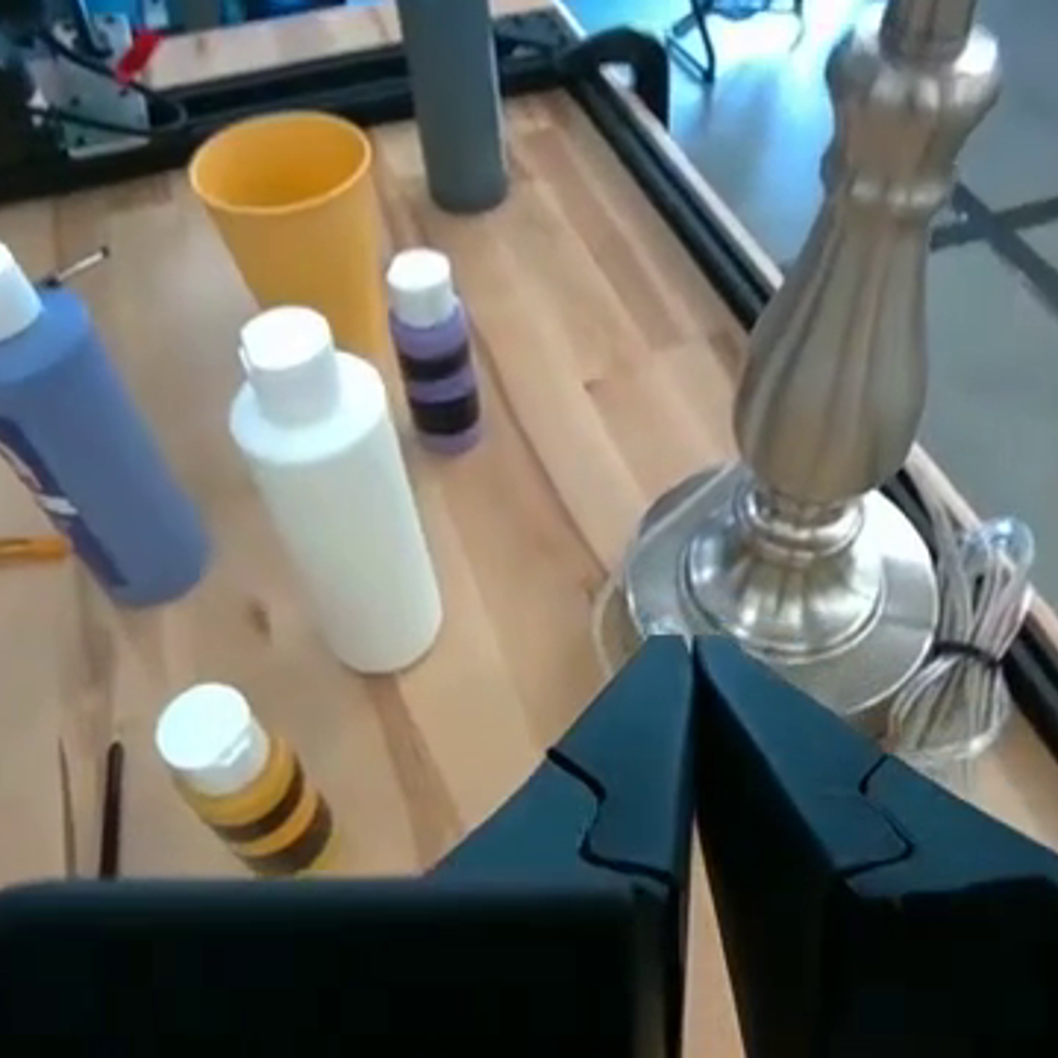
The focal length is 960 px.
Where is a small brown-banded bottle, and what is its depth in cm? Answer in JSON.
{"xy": [254, 797], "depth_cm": 28.8}
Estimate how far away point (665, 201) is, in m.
0.587
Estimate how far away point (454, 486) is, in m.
0.457
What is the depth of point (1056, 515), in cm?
151.4
